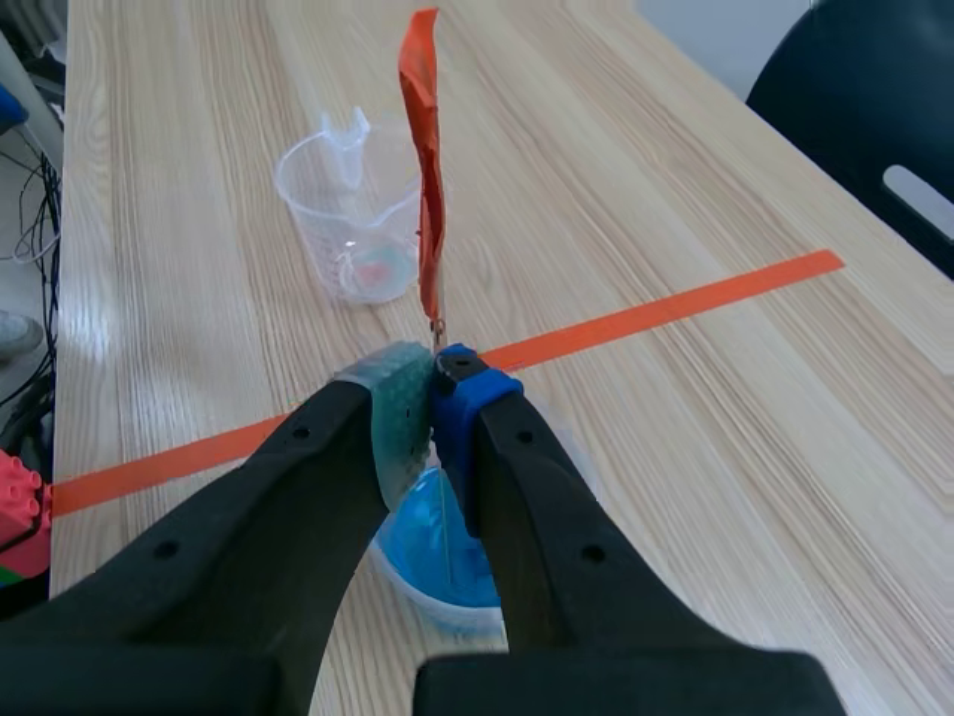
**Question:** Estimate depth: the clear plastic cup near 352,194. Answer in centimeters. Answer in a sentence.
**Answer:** From the lens, the clear plastic cup near 352,194 is about 40.6 cm away.

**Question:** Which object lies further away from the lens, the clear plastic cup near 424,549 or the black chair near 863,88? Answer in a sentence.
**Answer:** Given the clear plastic cup near 424,549 and the black chair near 863,88, the farther one from the lens is the black chair.

